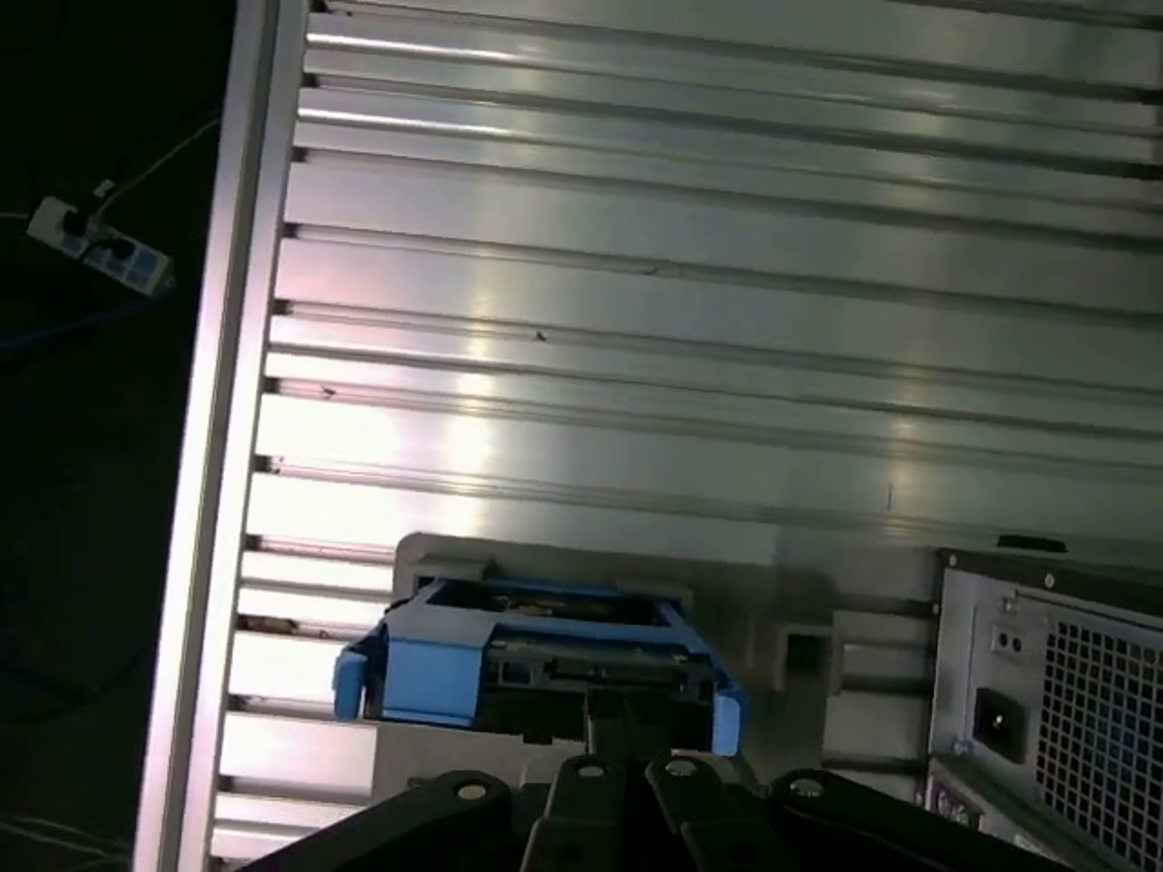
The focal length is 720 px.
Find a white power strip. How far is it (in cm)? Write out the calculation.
Location: (142, 271)
Edges: (91, 268), (111, 228)
Size in the image = √((111 − 91)² + (268 − 228)²) = 45 px
Physical size ≈ 7.3 cm
Distance = focal length × physical size / size in the image = 720 × 7.3 / 45 = 116.8 cm
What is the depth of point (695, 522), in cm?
36.3
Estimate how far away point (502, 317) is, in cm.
36.7
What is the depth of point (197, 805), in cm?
35.3
